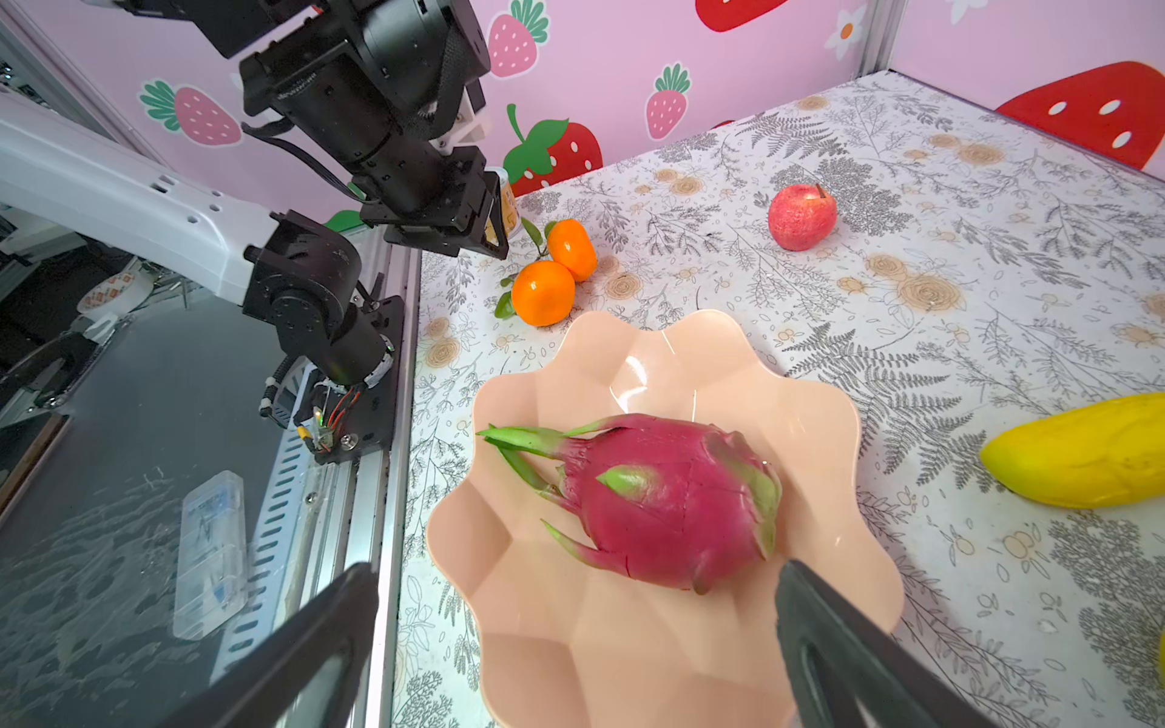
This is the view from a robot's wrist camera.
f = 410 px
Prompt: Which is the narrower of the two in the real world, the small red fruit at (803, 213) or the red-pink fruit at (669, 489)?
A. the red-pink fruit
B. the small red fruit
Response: B

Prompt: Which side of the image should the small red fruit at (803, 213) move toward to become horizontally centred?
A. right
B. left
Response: B

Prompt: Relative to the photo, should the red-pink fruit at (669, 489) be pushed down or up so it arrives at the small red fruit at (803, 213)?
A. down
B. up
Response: B

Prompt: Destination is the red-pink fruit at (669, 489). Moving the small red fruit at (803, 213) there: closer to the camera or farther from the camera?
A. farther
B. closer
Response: B

